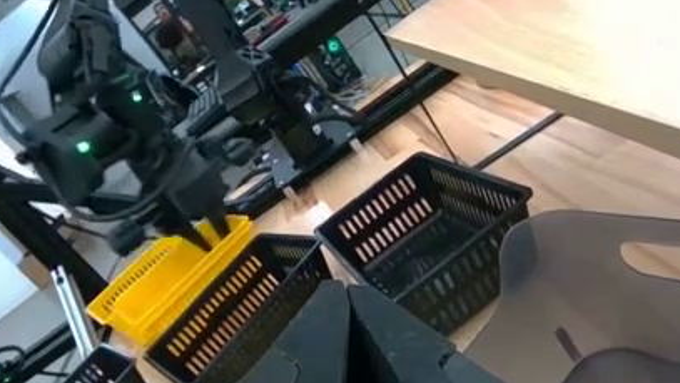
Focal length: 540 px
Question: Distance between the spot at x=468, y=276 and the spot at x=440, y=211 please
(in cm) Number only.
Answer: 13.7

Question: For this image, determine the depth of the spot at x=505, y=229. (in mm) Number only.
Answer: 338

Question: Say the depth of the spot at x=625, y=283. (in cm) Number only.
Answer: 24.2

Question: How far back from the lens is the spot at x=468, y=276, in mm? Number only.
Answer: 340

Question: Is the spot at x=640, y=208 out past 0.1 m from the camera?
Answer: Yes

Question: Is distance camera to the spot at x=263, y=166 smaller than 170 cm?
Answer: Yes

